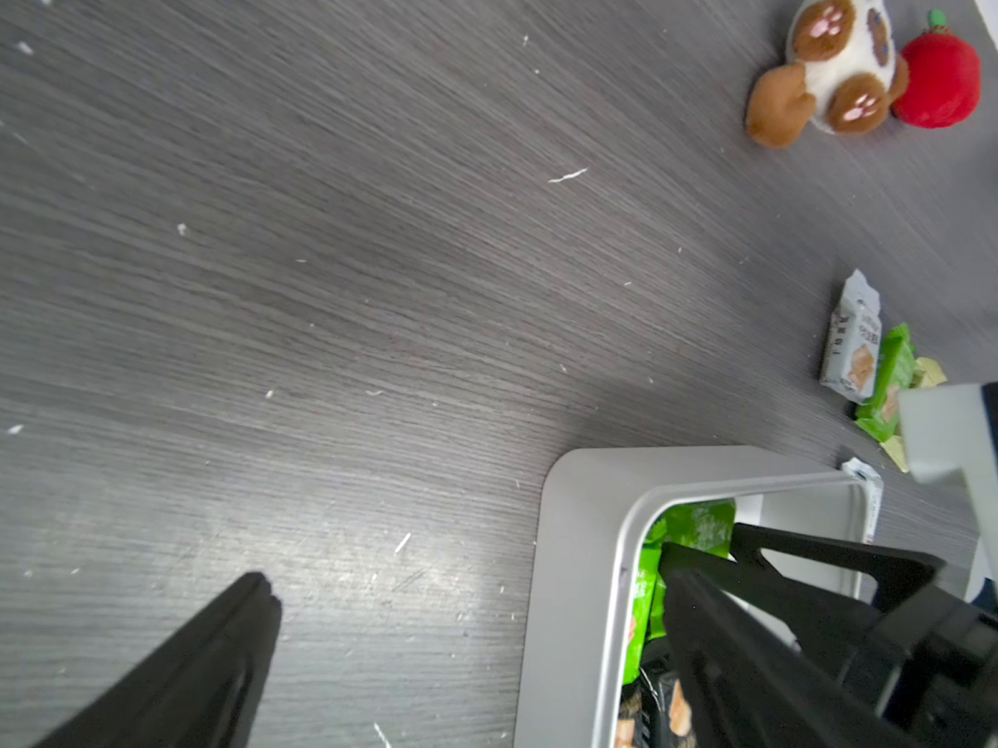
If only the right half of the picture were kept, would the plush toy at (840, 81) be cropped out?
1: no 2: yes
1
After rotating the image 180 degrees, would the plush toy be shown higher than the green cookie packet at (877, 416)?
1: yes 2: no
2
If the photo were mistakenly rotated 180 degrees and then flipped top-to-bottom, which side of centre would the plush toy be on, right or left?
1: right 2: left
2
